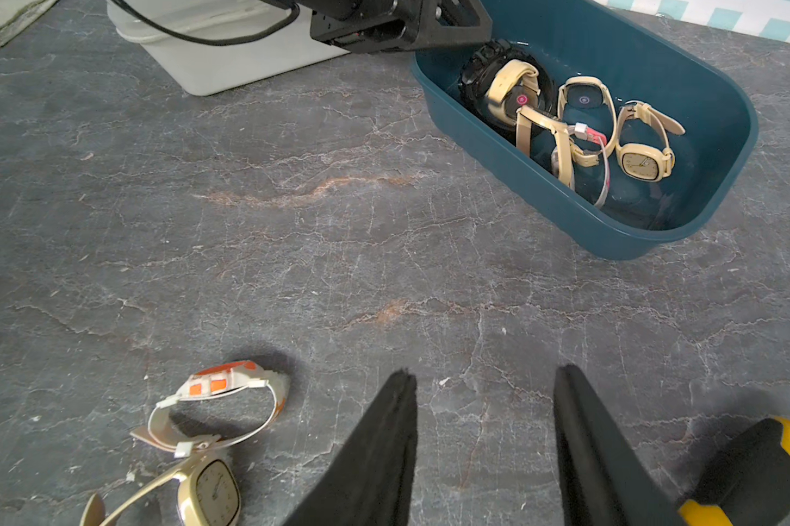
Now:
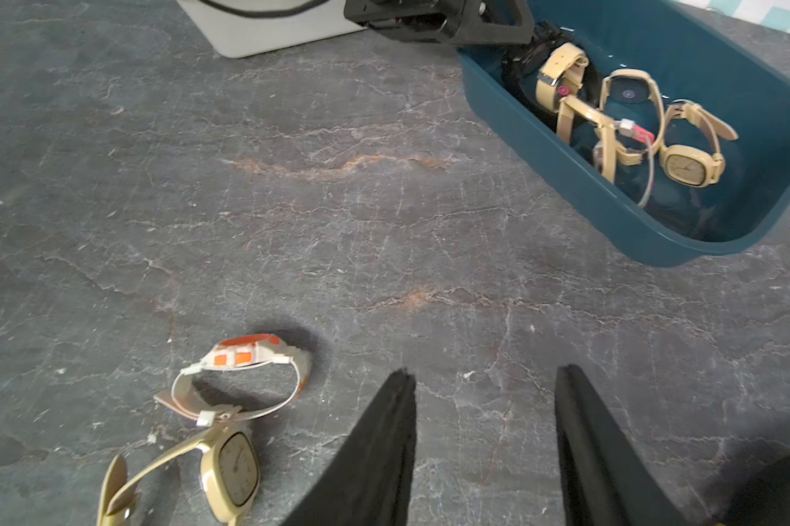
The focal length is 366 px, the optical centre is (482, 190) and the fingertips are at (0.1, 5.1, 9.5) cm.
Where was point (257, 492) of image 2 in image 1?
[238, 518]
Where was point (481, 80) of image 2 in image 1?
[441, 99]
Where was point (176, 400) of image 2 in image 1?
[153, 434]
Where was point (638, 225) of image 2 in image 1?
[595, 223]
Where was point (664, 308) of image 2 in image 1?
[629, 299]
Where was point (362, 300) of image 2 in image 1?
[337, 319]
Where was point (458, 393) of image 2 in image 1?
[434, 400]
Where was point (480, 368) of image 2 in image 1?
[455, 373]
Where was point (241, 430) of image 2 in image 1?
[220, 458]
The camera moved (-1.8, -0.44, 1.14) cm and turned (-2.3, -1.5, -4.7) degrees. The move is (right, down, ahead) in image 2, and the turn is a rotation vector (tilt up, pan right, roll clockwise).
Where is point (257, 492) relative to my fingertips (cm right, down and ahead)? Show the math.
In image 1: (238, 518)
Lens distortion: small, but non-square pixels can throw off triangulation
Depth ≈ 19.2 cm
Right of the camera ≈ -11.8 cm
Down from the camera ≈ 14.8 cm
From the fingertips = (right, down, depth) - fingertips = (-11.8, 14.8, 19.2) - (0.1, 5.1, 9.5) = (-11.9, 9.7, 9.7) cm
Between the fingers? no
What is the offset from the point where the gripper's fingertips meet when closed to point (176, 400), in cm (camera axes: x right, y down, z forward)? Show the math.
In image 1: (153, 434)
Lens distortion: small, but non-square pixels can throw off triangulation
Depth ≈ 19.1 cm
Right of the camera ≈ -16.0 cm
Down from the camera ≈ 10.3 cm
From the fingertips = (right, down, depth) - fingertips = (-16.0, 10.3, 19.1) - (0.1, 5.1, 9.5) = (-16.1, 5.2, 9.6) cm
Between the fingers? no
